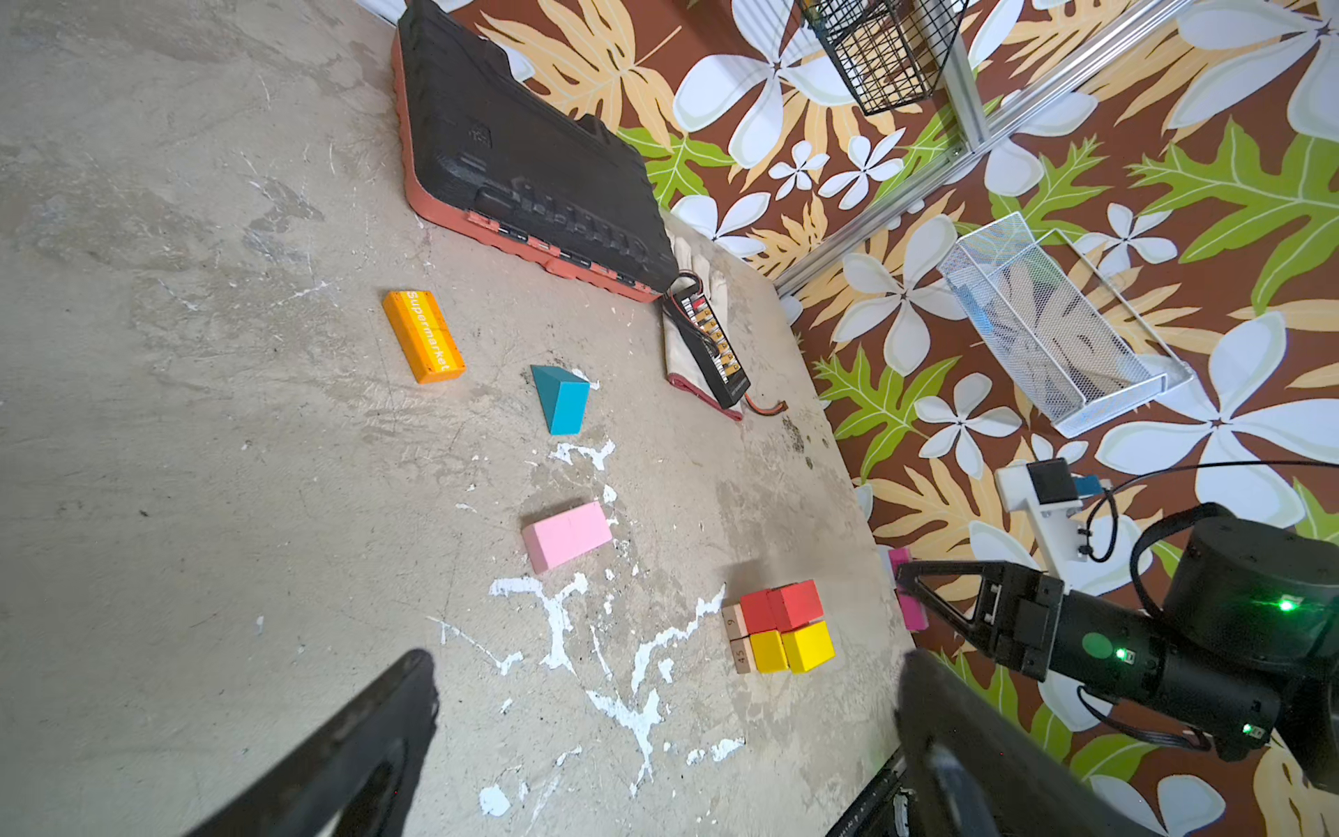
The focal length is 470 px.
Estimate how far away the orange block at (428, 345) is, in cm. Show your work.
True span ≈ 6.1 cm
Edge pixels: (403, 291), (444, 380)
Apparent span = √((444 - 403)² + (380 - 291)²) = 98 px
Distance = focal length · true span / apparent span = 470 · 6.1 / 98 = 29.3 cm
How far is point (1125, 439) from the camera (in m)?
0.611
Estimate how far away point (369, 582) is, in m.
0.236
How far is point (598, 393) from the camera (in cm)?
42.0
